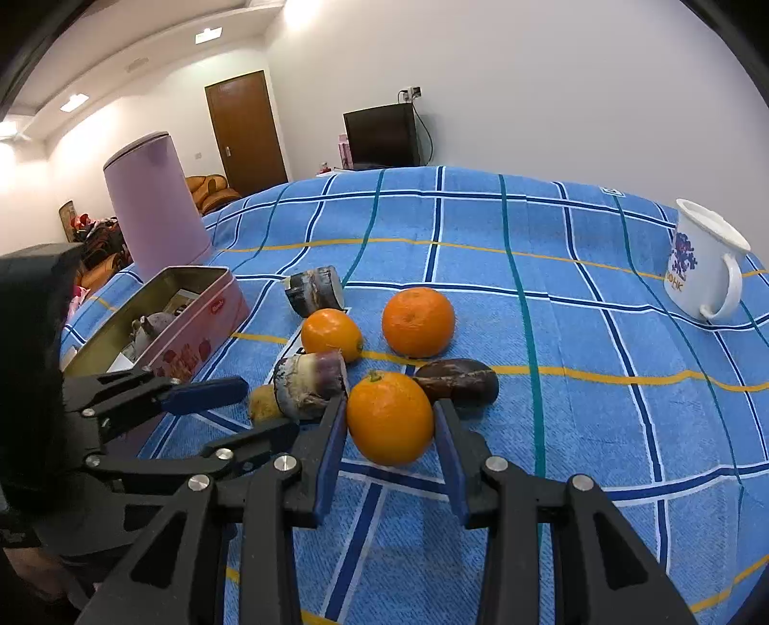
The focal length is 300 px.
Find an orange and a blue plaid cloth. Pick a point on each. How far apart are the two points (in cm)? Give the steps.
Orange: pixel (388, 408), depth ≈ 10.8 cm
Blue plaid cloth: pixel (393, 552), depth ≈ 10.1 cm
Gap across the image ≈ 6.6 cm
Depth gap = 10.8 - 10.1 = 0.7 cm
Total distance = √(gap across the image² + depth gap²) = √(6.6² + 0.7²) = 6.6 cm
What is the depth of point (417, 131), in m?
1.50
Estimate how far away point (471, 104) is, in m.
1.14
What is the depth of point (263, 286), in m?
0.28
